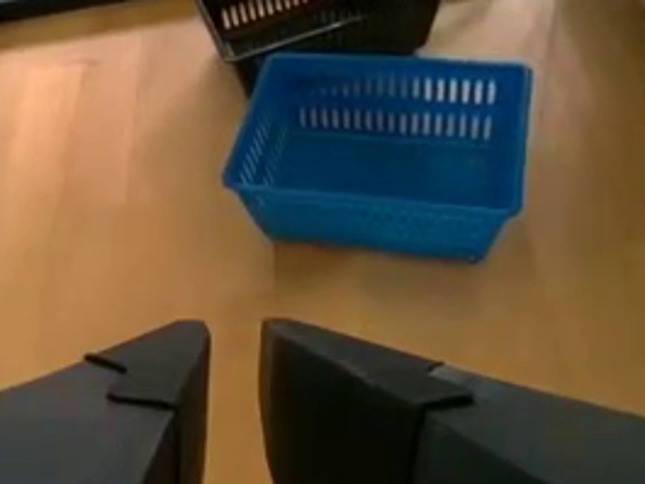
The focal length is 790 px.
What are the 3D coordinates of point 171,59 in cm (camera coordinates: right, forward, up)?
(-12.5, 63.9, 15.1)

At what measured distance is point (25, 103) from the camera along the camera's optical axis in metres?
0.620

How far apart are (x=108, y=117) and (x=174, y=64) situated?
0.249ft

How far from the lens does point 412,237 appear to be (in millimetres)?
463

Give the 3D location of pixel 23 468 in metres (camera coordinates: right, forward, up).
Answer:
(-0.020, 0.050, -0.015)

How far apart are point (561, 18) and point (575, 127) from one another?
12.0 centimetres

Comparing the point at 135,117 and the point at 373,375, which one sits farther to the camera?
the point at 135,117

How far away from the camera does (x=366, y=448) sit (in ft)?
0.243

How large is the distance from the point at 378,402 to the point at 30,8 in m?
0.724

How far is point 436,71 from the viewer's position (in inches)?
19.48

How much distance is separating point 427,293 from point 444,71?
0.442ft

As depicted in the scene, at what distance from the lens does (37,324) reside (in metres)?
0.470

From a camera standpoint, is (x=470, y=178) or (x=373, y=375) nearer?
(x=373, y=375)

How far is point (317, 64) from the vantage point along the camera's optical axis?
0.509m

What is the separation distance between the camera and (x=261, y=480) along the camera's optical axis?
0.397 meters

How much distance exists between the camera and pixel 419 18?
0.569 m

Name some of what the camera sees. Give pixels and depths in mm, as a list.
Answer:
- loose blue basket [376,149]: 535 mm

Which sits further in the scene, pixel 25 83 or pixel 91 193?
pixel 25 83
